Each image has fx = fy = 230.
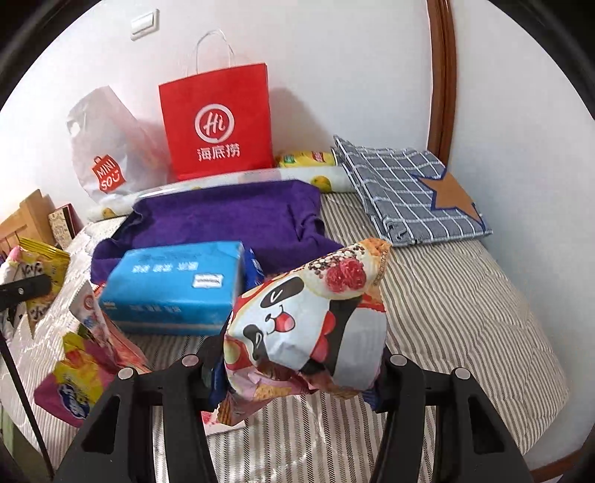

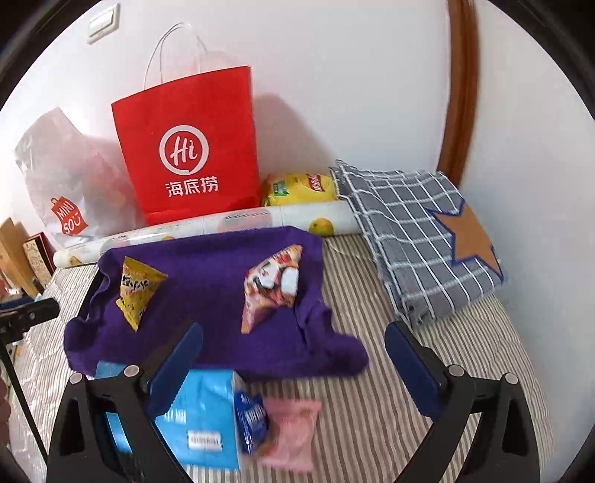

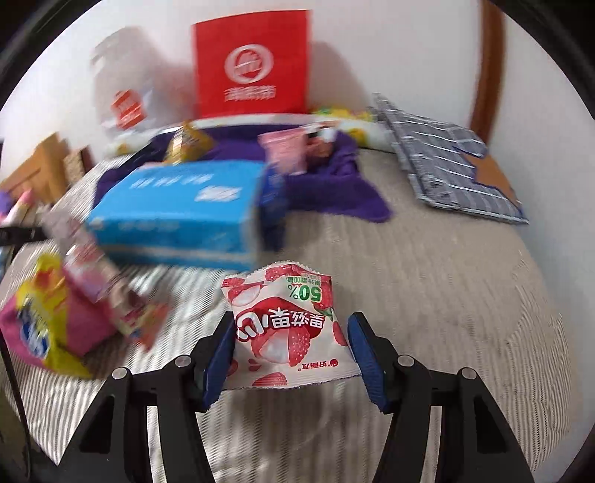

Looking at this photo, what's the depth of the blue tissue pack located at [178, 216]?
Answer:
About 133 mm.
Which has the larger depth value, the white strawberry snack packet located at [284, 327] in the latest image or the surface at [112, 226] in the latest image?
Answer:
The surface at [112, 226] in the latest image.
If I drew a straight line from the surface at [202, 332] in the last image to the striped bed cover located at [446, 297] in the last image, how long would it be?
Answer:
About 191 mm.
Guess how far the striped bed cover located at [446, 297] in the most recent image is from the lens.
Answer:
About 160 mm.
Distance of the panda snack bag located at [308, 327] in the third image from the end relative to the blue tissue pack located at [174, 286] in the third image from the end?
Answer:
About 160 mm.
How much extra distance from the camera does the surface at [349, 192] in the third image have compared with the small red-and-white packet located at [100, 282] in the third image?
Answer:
About 106 mm.
